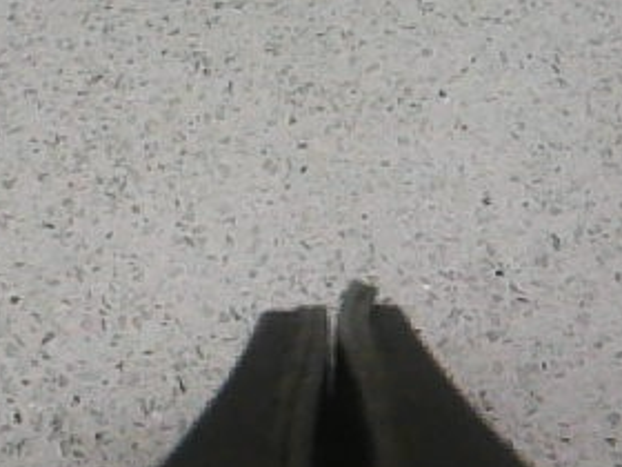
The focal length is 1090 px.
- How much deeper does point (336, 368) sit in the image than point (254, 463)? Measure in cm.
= 2.9
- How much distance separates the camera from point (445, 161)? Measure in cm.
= 28.4
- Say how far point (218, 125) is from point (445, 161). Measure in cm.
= 6.1
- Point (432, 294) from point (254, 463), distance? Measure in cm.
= 18.7
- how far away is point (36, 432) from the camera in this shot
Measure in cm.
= 25.9
